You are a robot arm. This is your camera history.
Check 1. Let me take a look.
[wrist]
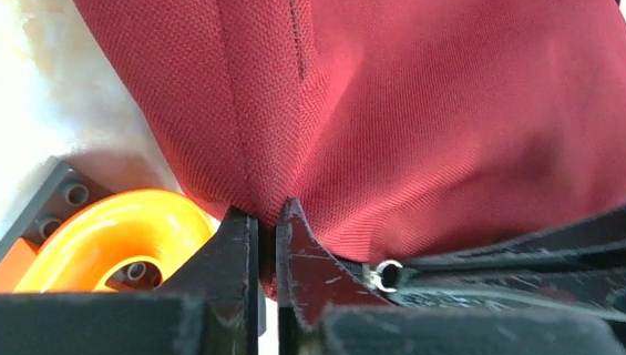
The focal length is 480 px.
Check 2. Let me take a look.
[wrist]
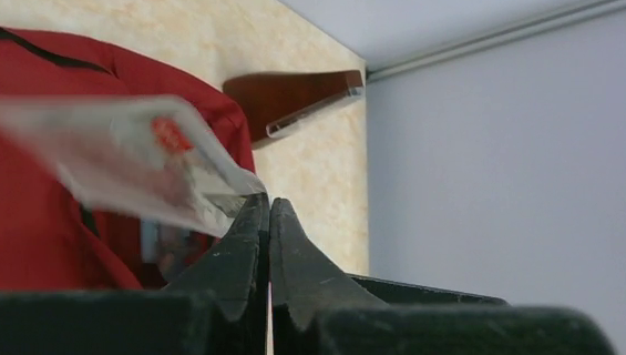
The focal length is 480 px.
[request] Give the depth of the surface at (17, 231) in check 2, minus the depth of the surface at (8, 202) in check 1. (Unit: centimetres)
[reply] 19.3cm
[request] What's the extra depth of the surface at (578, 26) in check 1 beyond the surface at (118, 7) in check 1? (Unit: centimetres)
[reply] about 16.4cm
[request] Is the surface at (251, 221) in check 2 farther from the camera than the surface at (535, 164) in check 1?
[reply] no
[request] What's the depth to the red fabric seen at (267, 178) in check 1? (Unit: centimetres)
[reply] about 12.5cm
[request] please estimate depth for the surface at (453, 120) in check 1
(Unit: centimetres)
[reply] about 21.1cm
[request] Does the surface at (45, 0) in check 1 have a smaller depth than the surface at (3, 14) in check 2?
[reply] yes
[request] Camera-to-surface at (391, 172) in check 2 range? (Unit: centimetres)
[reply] about 104.8cm
